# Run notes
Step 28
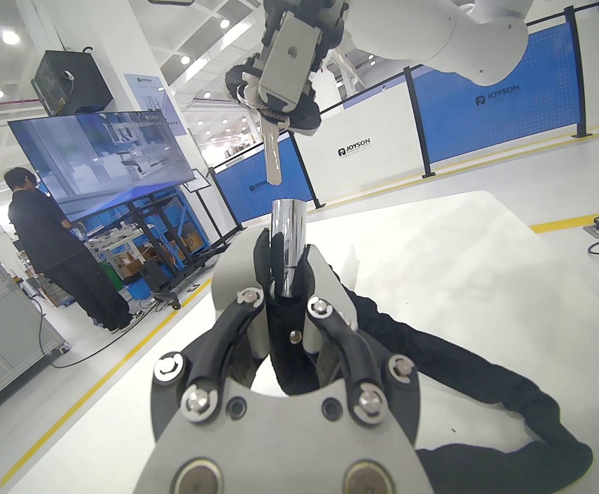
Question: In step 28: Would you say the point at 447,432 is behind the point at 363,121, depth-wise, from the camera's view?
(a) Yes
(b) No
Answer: (b)

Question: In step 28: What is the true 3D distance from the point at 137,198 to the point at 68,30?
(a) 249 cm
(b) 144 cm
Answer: (a)

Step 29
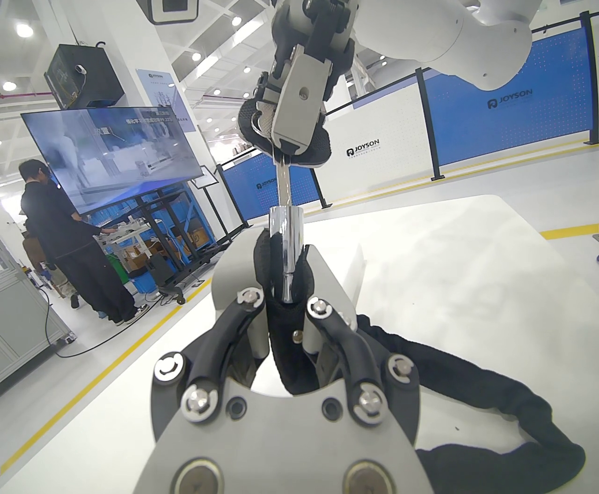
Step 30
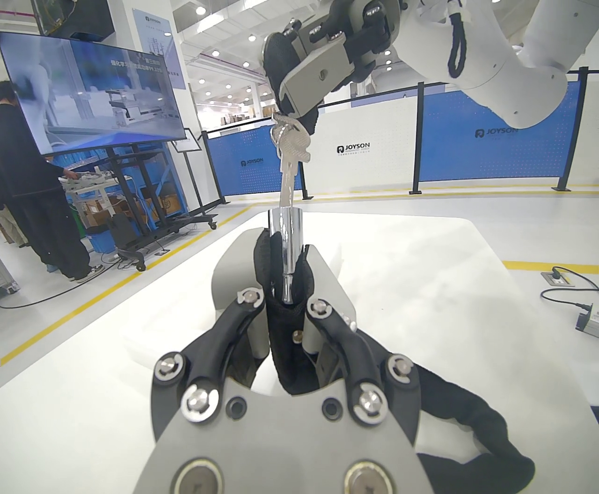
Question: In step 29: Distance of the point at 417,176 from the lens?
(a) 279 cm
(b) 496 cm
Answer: (a)

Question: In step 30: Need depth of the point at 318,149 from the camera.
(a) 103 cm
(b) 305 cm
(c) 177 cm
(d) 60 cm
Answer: (b)

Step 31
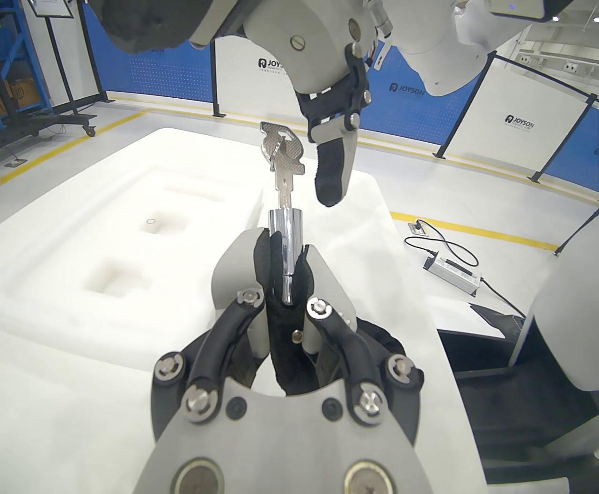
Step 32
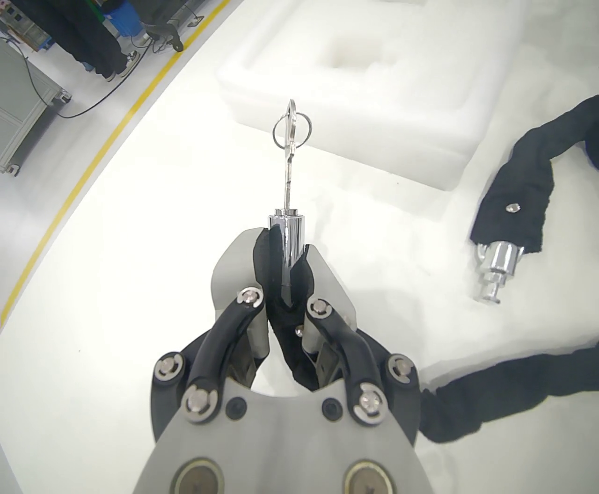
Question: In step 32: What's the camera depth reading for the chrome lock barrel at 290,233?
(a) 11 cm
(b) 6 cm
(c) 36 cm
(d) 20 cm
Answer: (a)

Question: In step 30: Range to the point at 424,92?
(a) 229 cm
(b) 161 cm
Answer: (a)

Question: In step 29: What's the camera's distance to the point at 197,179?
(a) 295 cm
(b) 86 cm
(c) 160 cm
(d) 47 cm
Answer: (a)

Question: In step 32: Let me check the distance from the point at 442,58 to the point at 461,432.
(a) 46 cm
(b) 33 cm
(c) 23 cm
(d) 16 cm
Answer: (c)

